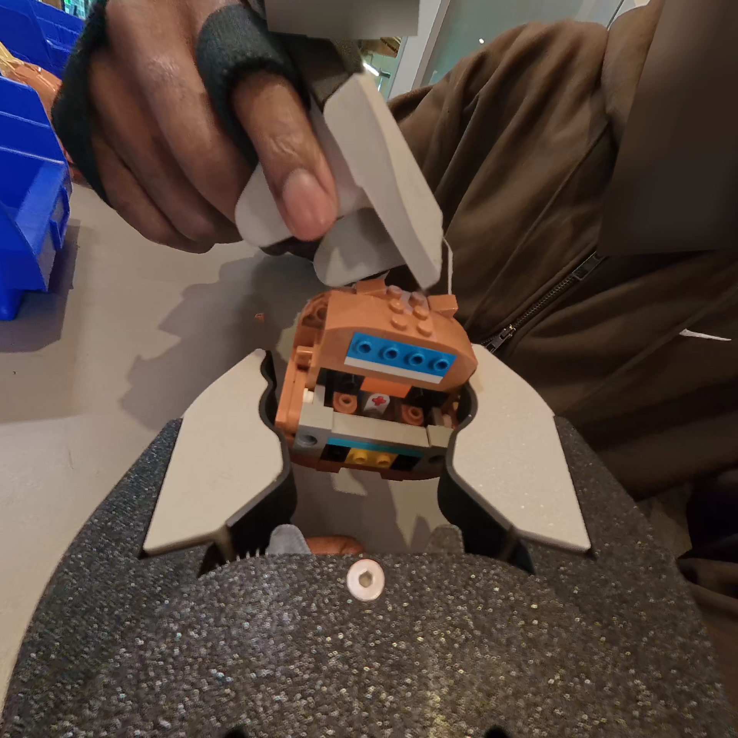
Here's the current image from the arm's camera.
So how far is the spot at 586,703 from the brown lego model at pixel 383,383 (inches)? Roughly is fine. Looks like 3 inches.
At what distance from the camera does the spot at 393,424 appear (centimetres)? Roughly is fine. Maybe 10 centimetres.
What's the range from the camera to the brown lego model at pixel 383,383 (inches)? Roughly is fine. Its depth is about 4 inches.
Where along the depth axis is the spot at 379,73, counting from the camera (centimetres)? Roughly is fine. That's 338 centimetres.
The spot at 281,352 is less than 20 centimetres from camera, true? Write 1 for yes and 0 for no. 0
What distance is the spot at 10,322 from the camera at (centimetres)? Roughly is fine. I'd say 20 centimetres.
